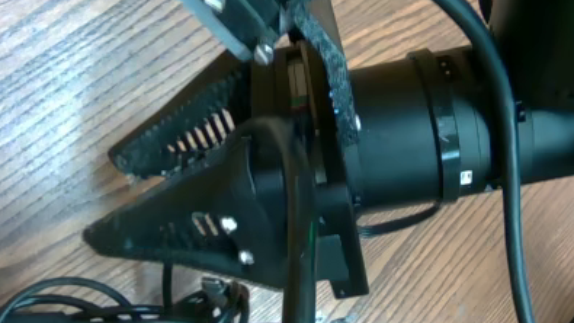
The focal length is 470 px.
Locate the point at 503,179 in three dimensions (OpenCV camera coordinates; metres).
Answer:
(0.076, 0.006, 0.163)

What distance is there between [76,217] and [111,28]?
12.2 cm

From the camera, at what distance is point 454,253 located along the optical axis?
418 millimetres

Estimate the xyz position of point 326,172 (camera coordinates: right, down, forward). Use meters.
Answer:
(0.012, 0.003, 0.146)

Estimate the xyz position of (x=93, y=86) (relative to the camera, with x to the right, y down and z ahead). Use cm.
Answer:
(-12.1, -4.7, 30.2)

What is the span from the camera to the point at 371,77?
0.168 metres

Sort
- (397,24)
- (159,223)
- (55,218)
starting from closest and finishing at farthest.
1. (159,223)
2. (55,218)
3. (397,24)

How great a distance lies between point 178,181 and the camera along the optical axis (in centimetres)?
16.0

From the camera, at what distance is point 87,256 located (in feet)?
0.954

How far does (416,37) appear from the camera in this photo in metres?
0.420

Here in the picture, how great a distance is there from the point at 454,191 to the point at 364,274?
0.044 metres

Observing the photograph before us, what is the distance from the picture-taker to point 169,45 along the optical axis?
0.325 m

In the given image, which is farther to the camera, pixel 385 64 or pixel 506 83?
pixel 385 64

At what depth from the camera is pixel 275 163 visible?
14.5 cm

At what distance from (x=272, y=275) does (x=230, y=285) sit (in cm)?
13.3

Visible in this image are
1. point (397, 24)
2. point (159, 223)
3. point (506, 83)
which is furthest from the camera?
point (397, 24)

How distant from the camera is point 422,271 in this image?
401 mm

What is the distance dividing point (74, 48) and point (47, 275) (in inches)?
5.49

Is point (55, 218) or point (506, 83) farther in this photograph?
point (55, 218)

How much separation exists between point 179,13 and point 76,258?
17.4 cm

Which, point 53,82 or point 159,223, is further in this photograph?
point 53,82

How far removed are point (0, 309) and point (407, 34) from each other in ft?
1.191

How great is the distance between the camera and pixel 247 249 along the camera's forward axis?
0.549 feet
